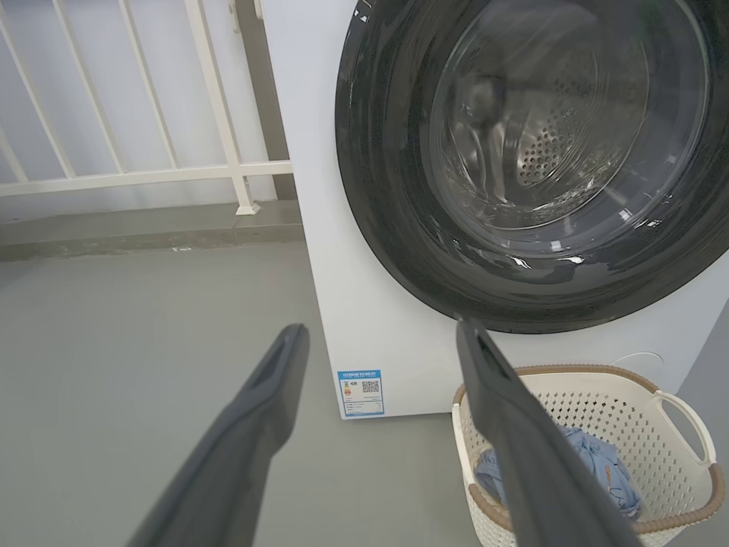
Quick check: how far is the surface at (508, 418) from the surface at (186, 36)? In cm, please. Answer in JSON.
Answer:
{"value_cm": 121.8}
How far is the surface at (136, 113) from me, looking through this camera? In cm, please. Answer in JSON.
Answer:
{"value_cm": 109.5}
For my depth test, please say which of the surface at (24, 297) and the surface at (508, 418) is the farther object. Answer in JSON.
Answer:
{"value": "surface at (24, 297)"}
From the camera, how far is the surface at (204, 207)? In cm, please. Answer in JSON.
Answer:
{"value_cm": 128.0}
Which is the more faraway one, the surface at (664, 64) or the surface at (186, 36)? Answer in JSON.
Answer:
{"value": "surface at (186, 36)"}
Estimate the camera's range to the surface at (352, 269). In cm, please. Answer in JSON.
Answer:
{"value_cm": 45.3}
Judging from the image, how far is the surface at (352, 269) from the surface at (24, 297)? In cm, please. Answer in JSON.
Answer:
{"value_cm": 108.8}
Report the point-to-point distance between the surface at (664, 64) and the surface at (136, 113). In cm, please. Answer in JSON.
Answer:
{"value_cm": 123.9}
